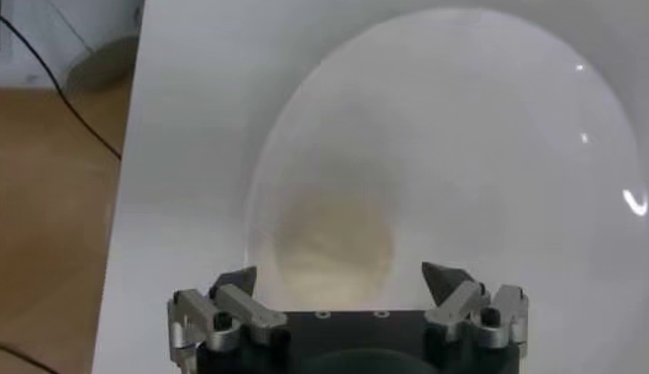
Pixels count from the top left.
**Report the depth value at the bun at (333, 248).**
28.7cm

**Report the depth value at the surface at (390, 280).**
29.9cm

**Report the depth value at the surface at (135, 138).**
26.2cm

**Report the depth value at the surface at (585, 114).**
30.6cm

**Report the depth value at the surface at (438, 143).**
30.0cm

